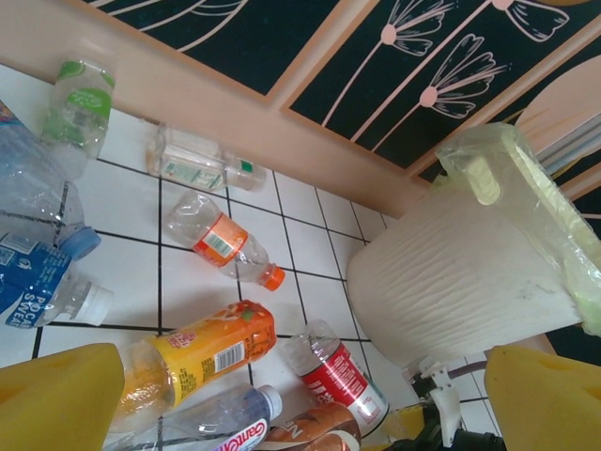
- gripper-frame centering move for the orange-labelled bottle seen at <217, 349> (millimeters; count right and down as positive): -74, 168
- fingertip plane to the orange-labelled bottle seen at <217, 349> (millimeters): 176
